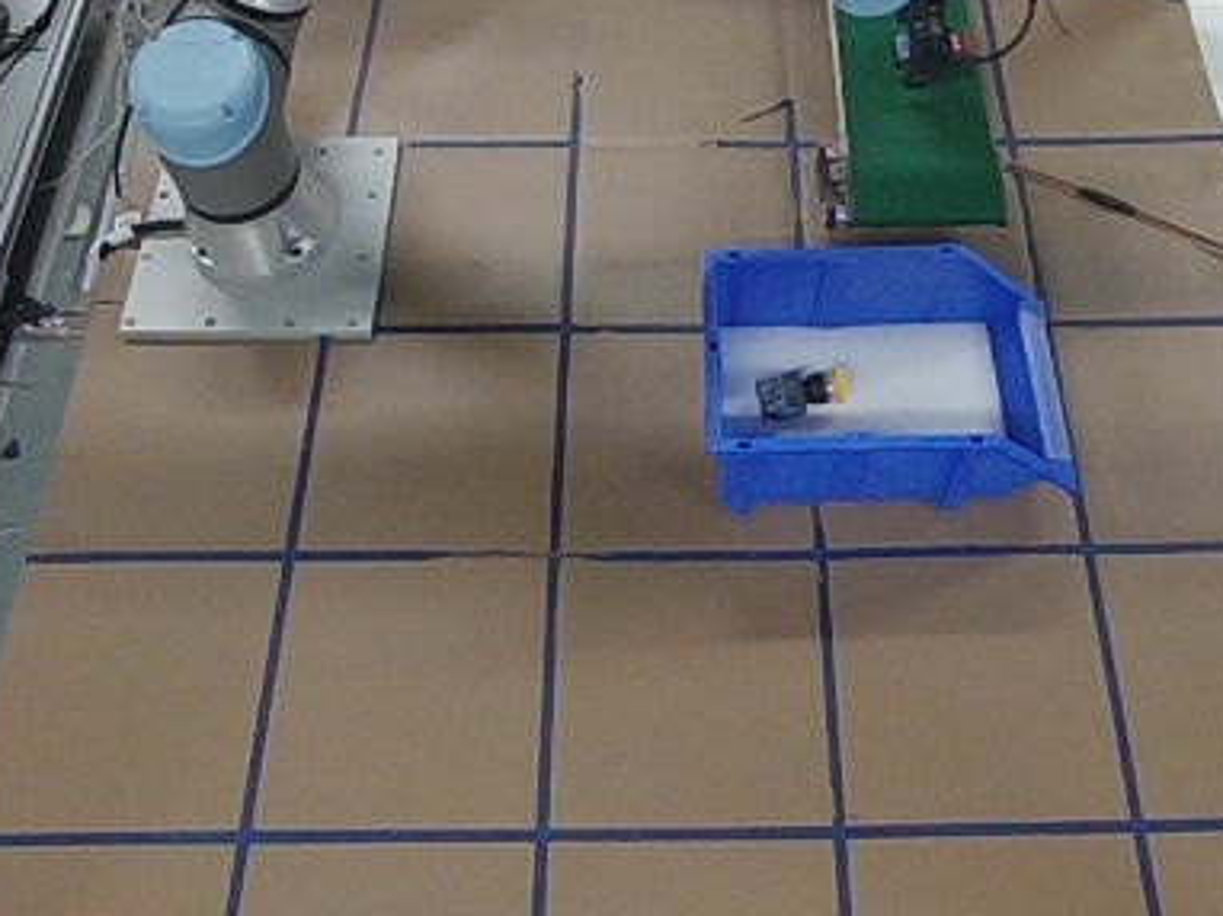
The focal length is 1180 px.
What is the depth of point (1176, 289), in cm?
119.2
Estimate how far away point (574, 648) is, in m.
1.021
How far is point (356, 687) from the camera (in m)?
1.006
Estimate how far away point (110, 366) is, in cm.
115.8
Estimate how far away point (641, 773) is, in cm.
96.9
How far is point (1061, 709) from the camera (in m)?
0.989
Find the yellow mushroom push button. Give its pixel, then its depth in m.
(782, 395), 1.081 m
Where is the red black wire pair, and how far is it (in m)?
(1099, 200), 1.251 m
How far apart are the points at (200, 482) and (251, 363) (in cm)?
13.1
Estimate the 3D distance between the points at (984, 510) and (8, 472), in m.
1.673
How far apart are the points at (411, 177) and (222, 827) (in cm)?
66.9
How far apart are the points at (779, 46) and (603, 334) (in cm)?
43.6
